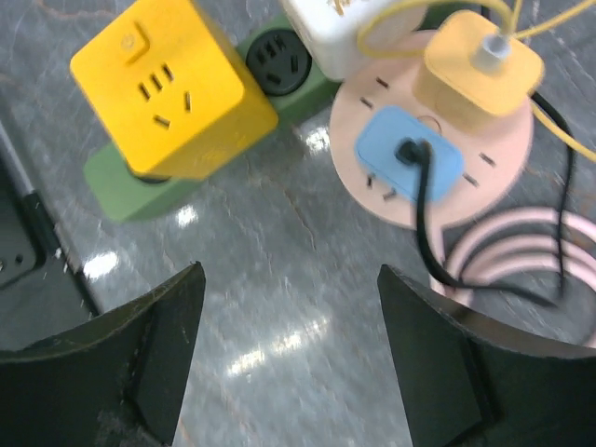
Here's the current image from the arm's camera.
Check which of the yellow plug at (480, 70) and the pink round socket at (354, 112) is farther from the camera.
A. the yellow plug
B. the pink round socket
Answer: B.
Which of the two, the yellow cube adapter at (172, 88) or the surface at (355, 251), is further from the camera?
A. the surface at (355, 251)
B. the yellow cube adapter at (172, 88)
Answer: A.
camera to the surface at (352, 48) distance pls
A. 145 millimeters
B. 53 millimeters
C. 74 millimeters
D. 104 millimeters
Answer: A.
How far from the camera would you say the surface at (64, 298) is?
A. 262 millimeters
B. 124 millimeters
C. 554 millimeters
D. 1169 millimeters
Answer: A.
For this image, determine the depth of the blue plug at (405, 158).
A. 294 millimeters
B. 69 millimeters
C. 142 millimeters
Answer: C.
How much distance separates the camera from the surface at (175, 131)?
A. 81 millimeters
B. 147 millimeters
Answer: B.
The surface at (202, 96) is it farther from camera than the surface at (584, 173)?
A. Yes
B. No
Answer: B.
